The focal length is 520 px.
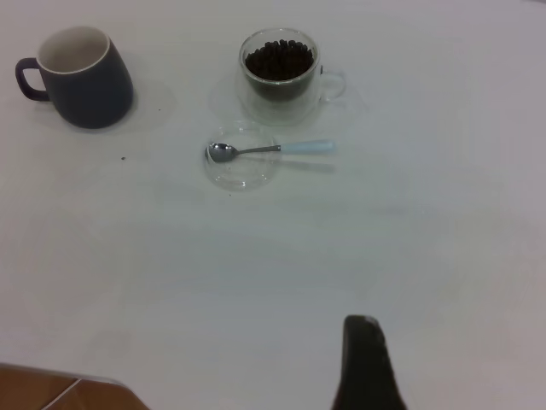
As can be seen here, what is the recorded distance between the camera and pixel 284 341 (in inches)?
18.68

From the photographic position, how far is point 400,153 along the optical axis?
57.7 cm

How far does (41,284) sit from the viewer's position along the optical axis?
0.512 metres

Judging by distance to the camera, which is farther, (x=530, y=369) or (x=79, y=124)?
(x=79, y=124)

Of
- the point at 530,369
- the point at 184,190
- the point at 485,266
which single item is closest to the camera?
the point at 530,369

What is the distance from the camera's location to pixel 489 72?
0.633 meters

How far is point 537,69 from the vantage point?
2.074 ft

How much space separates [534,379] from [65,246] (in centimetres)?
45.6

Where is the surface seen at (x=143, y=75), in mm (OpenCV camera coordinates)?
(-156, -168, 652)

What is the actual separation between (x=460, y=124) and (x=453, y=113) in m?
0.017

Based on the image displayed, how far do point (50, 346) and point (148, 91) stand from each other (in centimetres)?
31.7

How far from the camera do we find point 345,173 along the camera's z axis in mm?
566

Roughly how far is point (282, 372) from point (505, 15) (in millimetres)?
543

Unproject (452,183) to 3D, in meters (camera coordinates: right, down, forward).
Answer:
(0.195, -0.028, 0.554)

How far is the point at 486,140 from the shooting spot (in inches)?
22.89

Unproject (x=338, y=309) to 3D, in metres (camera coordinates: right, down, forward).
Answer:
(0.066, 0.094, 0.488)

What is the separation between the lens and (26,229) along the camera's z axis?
544 millimetres

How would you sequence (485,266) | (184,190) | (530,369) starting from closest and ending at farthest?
(530,369)
(485,266)
(184,190)

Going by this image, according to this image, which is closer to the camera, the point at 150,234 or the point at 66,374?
the point at 66,374

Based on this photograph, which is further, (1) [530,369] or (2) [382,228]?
(2) [382,228]

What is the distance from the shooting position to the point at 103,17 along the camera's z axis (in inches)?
27.97

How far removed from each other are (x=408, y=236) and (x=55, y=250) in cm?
35.7

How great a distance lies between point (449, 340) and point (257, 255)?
0.636 feet
